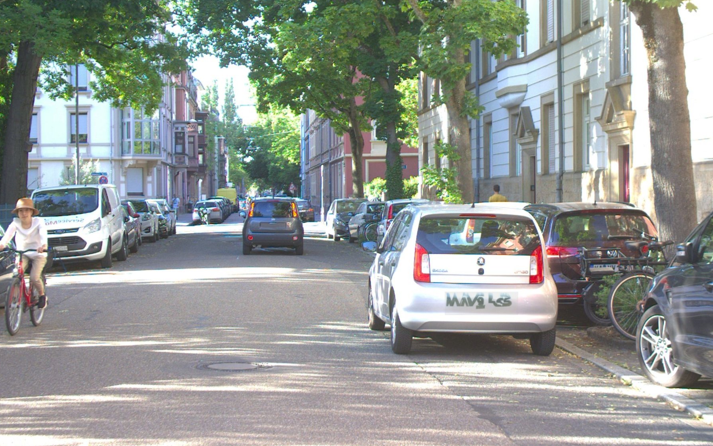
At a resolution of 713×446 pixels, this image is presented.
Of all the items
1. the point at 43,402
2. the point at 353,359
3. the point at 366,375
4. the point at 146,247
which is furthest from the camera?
the point at 146,247

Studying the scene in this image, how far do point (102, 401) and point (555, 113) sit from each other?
2497 centimetres

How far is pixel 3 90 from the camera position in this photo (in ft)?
188

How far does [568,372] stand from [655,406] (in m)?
1.88

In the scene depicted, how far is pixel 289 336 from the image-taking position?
15.0 m

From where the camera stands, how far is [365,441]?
8.63m

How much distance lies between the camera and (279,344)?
14.2 meters

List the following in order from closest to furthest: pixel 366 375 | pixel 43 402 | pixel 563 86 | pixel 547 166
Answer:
pixel 43 402, pixel 366 375, pixel 563 86, pixel 547 166

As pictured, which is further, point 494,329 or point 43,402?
point 494,329

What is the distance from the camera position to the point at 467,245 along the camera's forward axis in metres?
13.1

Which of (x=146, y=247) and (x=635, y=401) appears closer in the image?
(x=635, y=401)

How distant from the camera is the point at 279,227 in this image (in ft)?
115

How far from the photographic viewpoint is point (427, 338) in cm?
1350

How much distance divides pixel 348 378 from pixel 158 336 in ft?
12.8

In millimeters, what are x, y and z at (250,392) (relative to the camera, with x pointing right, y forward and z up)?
(-843, 10795, -1329)

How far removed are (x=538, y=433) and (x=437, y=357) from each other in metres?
4.30

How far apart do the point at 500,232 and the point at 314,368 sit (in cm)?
256

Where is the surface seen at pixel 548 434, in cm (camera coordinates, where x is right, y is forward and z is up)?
(128, 909, -140)

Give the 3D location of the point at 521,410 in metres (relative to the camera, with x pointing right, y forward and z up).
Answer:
(1.22, 10.07, -1.37)

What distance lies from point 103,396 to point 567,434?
3.66m

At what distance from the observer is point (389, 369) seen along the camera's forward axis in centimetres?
1230

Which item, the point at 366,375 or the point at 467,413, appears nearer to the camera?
the point at 467,413

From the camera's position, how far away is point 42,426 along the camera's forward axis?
9.23m
